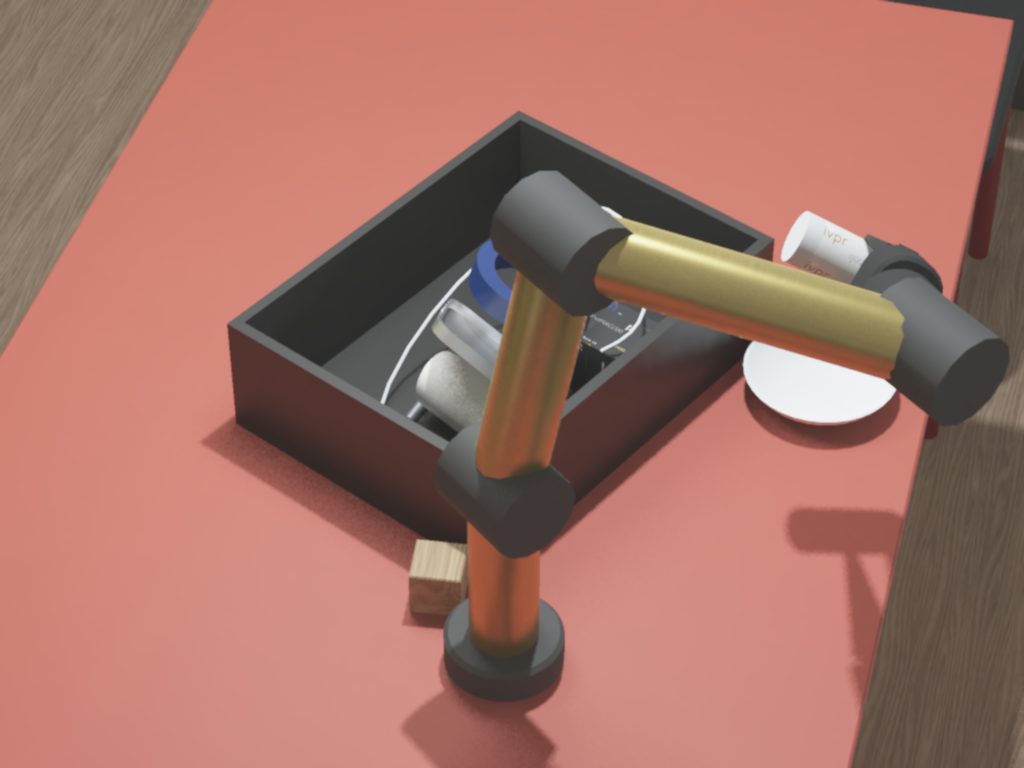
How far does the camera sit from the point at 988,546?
341.5 cm

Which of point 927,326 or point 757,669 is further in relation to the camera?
point 757,669

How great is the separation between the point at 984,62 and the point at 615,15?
1.293 feet

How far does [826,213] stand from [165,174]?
2.157 feet

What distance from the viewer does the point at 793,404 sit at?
2.481 m

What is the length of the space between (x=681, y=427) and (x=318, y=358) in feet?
1.111

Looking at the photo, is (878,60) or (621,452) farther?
(878,60)

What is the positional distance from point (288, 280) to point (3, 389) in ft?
0.958

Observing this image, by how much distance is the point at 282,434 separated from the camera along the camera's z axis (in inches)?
95.43

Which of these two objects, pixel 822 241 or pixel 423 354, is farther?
pixel 423 354

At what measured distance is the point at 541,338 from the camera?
201.3 centimetres

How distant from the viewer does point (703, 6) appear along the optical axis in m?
2.946

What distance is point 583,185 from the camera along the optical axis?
2.592 meters

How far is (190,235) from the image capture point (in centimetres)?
266.1

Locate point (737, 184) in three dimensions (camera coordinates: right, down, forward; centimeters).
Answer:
(22.4, -19.8, 272.1)

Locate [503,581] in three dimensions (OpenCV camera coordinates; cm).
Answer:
(-0.7, 15.5, 215.3)

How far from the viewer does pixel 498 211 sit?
199.5 cm
